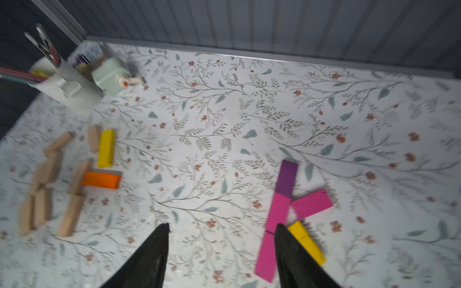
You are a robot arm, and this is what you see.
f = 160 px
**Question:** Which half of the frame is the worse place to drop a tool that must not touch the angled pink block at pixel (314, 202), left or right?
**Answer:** Right.

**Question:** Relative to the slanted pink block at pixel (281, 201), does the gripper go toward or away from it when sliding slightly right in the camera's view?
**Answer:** Toward.

